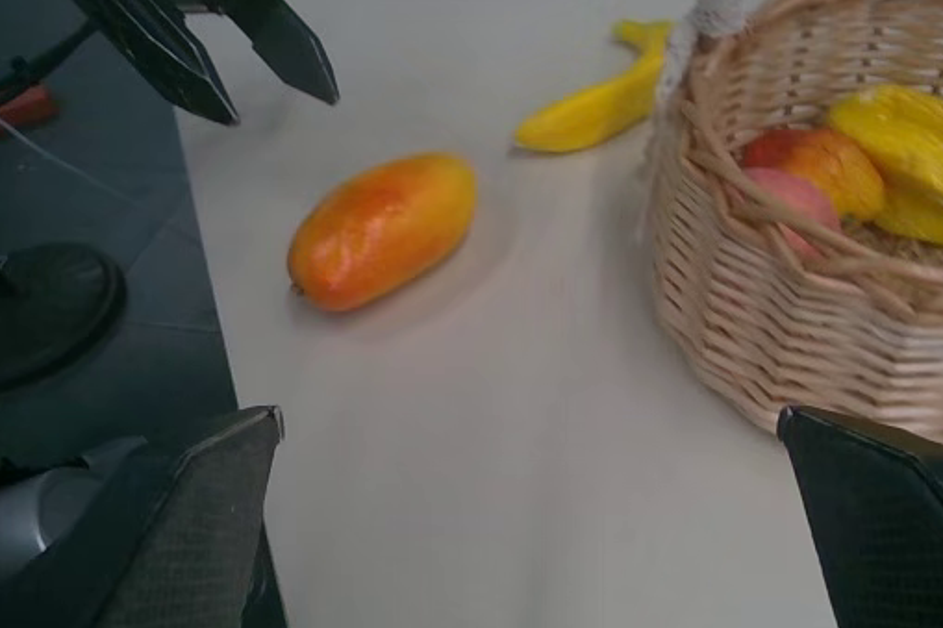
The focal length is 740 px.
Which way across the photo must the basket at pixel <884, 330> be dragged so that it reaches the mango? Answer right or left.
Left
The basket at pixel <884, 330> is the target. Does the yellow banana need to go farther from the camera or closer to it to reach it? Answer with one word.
Closer
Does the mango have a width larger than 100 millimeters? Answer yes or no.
No
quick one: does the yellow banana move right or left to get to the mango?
Left
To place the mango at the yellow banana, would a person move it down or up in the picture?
Up
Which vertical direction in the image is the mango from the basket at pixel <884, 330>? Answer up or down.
Up
